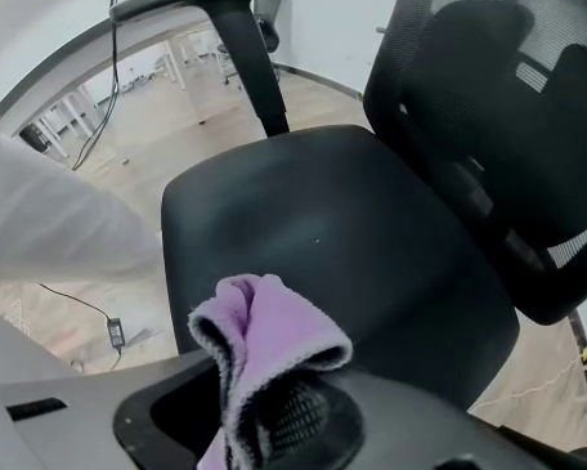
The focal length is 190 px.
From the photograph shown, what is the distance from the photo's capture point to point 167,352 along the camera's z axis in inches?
20.41

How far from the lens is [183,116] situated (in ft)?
4.823

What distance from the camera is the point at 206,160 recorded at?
307 millimetres

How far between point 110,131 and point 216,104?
1436 millimetres

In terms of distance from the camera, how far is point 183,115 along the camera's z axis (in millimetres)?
1483

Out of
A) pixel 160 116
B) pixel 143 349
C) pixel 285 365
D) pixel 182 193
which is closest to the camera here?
pixel 285 365

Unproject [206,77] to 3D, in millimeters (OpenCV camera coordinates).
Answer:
(-1038, -2153, 2082)

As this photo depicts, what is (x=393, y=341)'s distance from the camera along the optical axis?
0.620ft

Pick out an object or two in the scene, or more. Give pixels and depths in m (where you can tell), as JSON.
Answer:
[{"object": "purple cloth", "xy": [268, 327]}, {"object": "chair seat", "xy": [352, 250], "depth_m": 0.242}]

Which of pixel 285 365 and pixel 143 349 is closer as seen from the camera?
pixel 285 365

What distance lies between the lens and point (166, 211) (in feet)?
0.873

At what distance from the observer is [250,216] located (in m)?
0.257

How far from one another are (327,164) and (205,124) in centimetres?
148.3

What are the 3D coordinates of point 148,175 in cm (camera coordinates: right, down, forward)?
(-93.3, -42.0, 104.4)

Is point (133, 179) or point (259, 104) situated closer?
point (259, 104)

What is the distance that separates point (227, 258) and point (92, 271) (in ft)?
1.069

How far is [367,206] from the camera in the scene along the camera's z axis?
0.281 meters

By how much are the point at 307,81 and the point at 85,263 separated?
2.297m
